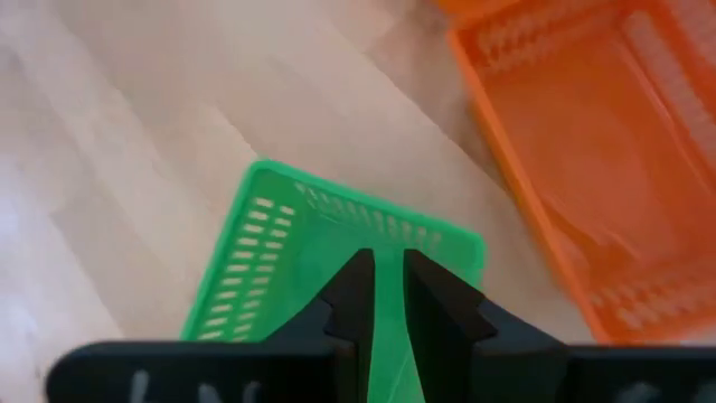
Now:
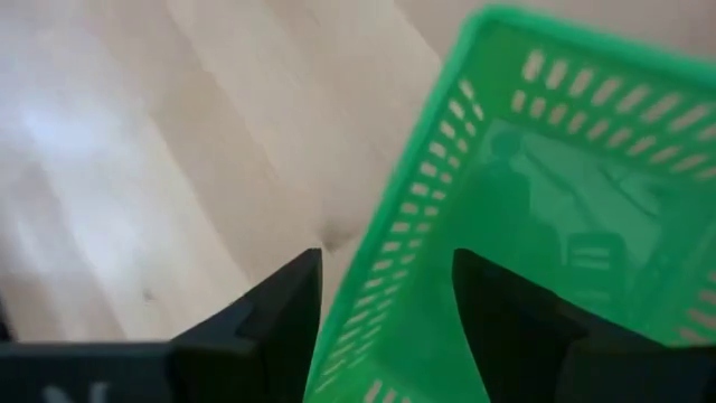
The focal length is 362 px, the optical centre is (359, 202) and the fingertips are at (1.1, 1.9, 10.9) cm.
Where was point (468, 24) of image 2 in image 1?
[249, 170]
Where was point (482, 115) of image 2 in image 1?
[293, 210]
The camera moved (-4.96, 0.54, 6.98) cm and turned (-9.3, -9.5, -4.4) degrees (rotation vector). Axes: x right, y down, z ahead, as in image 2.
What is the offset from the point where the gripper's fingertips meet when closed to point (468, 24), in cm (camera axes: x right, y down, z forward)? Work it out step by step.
Match in image 1: (249, 170)
Lens distortion: small
With the camera's turn undone = (249, 170) rotated by (9.3, 9.5, 4.4) degrees = (315, 105)
Parallax in x = 315 - 468 = -153 px
Pixels from centre = 315 - 359 = -44 px
Depth = (focal length * move right - pixels from centre * move ahead) / parallax = (362 * (-4.96) - (-44) * 6.98) / (-153) = (-1795.52 - (-307.12)) / (-153) = -1488.4 / (-153) = 9.7 cm
Right of the camera = (x - centre x) * depth / focal length = (468 - 359) * 9.7 / 362 = 2.9 cm
Down from the camera = (y - centre y) * depth / focal length = (24 - 202) * 9.7 / 362 = -4.8 cm
Offset = (right, down, depth) - fingertips = (2.9, -4.8, 9.7) - (1.1, 1.9, 10.9) = (1.8, -6.7, -1.2) cm
If I closed now, would that point be between the fingertips? no
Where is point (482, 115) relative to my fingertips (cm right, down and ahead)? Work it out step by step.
Match in image 1: (293, 210)
Lens distortion: small
With the camera's turn undone = (293, 210) rotated by (9.3, 9.5, 4.4) degrees = (355, 148)
Parallax in x = 355 - 482 = -127 px
Pixels from centre = 355 - 359 = -4 px
Depth = (focal length * move right - pixels from centre * move ahead) / parallax = (362 * (-4.96) - (-4) * 6.98) / (-127) = (-1795.52 - (-27.92)) / (-127) = -1767.6 / (-127) = 13.9 cm
Right of the camera = (x - centre x) * depth / focal length = (482 - 359) * 13.9 / 362 = 4.7 cm
Down from the camera = (y - centre y) * depth / focal length = (115 - 202) * 13.9 / 362 = -3.3 cm
Offset = (right, down, depth) - fingertips = (4.7, -3.3, 13.9) - (1.1, 1.9, 10.9) = (3.6, -5.2, 3.0) cm
If I closed now, would that point be between the fingertips? no
